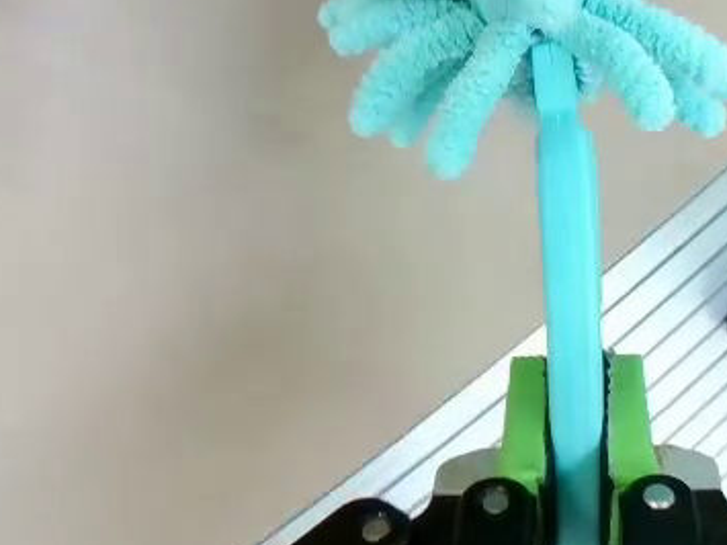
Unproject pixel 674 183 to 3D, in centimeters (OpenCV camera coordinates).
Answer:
(18.6, -5.2, 41.6)

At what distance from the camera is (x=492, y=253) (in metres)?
0.40

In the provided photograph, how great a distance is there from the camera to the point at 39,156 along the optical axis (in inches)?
13.61

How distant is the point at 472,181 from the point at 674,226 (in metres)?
0.28

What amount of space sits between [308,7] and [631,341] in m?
0.41

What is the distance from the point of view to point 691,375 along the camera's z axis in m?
0.62

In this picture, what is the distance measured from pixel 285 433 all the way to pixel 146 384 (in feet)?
0.26

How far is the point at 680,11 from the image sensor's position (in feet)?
1.29

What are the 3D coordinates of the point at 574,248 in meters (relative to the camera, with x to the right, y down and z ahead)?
(0.034, -0.004, 0.119)

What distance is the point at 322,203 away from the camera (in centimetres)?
37.9

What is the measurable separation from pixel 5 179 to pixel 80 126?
0.05 m

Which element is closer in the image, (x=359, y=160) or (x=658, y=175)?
(x=359, y=160)

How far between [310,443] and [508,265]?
0.487 ft

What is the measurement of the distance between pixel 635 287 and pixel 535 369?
49.9 centimetres

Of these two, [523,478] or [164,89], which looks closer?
[523,478]

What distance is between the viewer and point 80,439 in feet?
1.25

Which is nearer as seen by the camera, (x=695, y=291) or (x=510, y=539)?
(x=510, y=539)

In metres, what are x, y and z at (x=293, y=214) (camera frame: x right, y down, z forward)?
(-0.036, -0.029, 0.377)

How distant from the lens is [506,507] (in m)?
0.10

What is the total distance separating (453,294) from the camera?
404mm

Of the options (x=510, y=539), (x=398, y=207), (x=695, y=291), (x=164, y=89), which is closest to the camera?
(x=510, y=539)

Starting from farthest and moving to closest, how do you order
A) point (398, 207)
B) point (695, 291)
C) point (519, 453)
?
point (695, 291) > point (398, 207) > point (519, 453)

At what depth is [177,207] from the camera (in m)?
0.36
